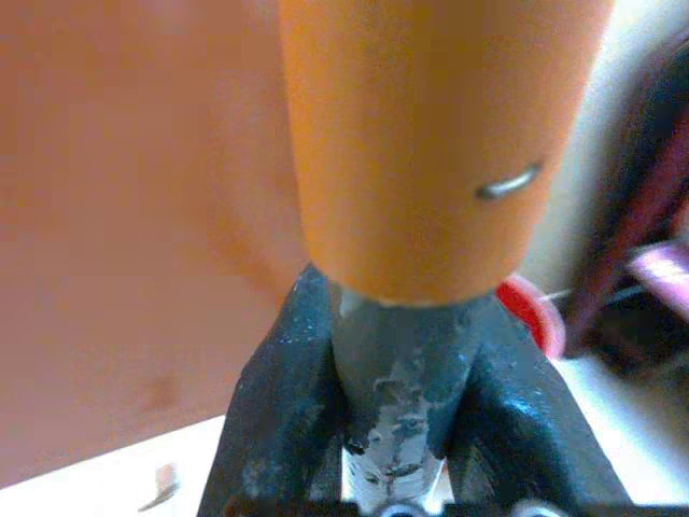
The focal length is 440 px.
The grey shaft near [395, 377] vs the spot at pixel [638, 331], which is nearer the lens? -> The grey shaft near [395, 377]
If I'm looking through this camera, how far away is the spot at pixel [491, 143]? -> 4.5 cm
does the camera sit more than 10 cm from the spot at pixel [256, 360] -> No
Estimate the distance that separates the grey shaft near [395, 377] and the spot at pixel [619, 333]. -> 99.9 cm
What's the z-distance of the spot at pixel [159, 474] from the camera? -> 72.2 cm
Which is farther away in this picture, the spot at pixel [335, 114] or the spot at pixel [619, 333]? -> The spot at pixel [619, 333]
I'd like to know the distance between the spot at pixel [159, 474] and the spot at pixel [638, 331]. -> 92.3 cm
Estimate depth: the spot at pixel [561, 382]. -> 6.2 cm
